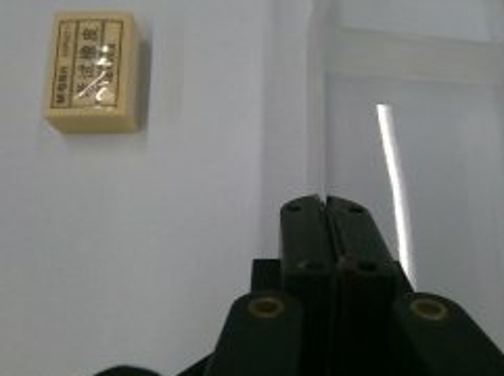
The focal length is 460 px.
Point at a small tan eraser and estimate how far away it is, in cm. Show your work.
Location: (93, 53)
Edges: (90, 13), (90, 132)
Size in pixels = 132 - 13 = 119 px
Real size ≈ 3.4 cm
Distance = focal length * real size / size in pixels = 460 * 3.4 / 119 = 13.1 cm
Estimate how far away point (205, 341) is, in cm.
11.9
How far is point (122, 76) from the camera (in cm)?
12.5
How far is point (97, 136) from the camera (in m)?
0.132
